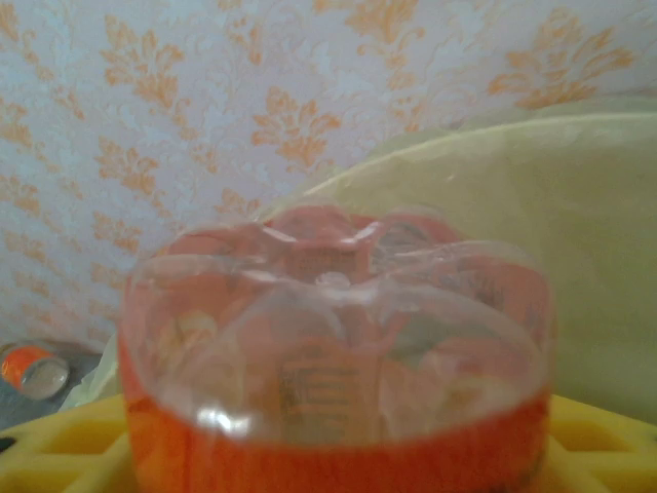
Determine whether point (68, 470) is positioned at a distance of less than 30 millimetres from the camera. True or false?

false

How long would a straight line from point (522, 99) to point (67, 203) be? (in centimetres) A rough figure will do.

36 centimetres

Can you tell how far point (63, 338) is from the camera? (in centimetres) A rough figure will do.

62 centimetres

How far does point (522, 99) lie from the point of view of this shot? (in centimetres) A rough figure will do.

20 centimetres

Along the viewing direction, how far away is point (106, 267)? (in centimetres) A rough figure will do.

42 centimetres

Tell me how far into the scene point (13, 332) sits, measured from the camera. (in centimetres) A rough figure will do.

65 centimetres

